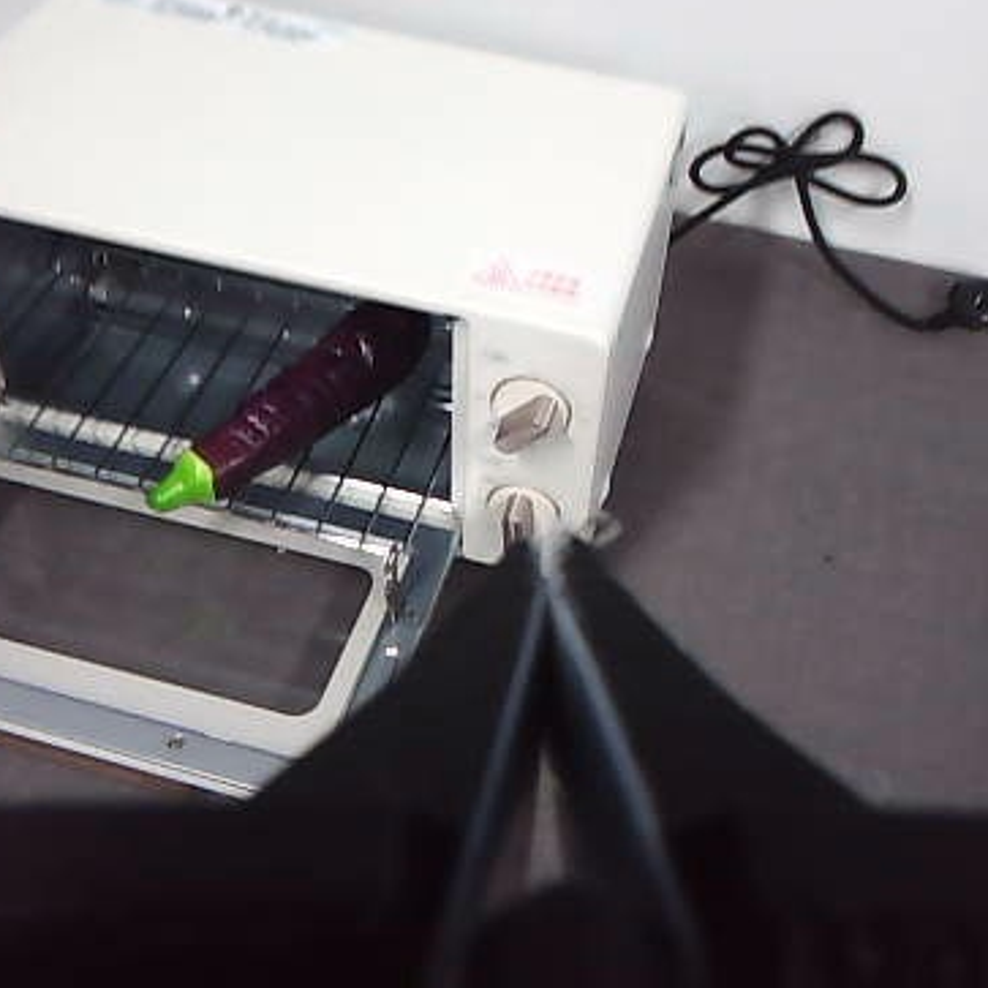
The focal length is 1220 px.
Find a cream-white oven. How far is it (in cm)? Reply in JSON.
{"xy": [314, 118], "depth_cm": 61.6}
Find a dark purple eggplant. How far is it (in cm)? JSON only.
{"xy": [303, 398], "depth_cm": 59.7}
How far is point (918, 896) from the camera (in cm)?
5.3
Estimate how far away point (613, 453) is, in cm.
67.0
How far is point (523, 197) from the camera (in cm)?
58.1
